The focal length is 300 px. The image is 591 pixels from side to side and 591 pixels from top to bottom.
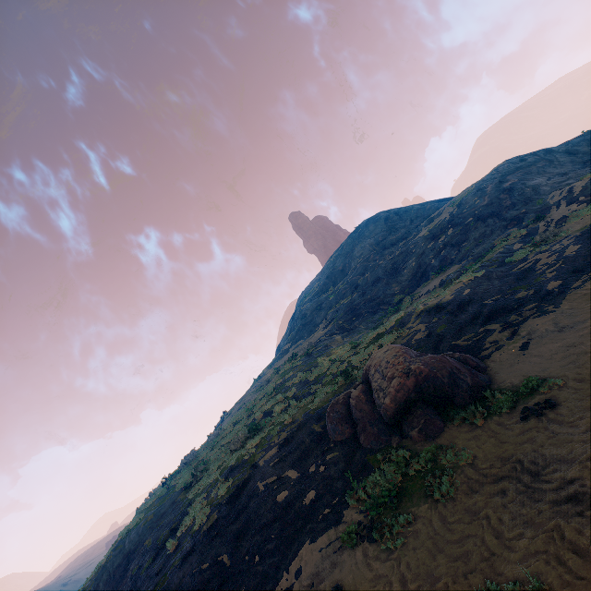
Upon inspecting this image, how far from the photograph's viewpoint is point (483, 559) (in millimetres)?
4703

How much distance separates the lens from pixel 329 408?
11578 mm

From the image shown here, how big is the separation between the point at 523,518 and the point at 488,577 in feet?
3.60

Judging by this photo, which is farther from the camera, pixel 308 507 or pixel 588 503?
pixel 308 507

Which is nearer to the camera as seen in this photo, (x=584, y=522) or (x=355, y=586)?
(x=584, y=522)

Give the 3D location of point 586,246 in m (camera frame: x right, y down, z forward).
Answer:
(12.84, -2.18, 13.02)

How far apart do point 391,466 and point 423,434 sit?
133 centimetres

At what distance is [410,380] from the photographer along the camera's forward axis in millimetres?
9422

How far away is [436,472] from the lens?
7215 millimetres

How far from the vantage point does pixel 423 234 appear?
31797mm

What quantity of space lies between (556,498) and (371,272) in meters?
30.1

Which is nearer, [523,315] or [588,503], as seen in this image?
[588,503]

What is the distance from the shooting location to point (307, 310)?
41000mm

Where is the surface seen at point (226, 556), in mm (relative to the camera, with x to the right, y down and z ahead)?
(-2141, 8118, 9195)

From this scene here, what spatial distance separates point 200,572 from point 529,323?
45.4 feet

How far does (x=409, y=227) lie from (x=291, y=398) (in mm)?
30420

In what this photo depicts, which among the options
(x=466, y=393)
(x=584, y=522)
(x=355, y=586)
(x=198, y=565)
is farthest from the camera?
(x=198, y=565)

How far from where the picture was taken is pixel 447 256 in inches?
962

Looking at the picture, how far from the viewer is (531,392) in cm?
759

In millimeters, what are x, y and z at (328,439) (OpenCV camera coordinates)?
(1252, 5482, 11281)

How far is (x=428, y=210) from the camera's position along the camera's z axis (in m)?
40.5

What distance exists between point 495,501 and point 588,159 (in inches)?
1327

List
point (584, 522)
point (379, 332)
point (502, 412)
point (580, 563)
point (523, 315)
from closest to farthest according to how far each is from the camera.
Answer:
point (580, 563) < point (584, 522) < point (502, 412) < point (523, 315) < point (379, 332)
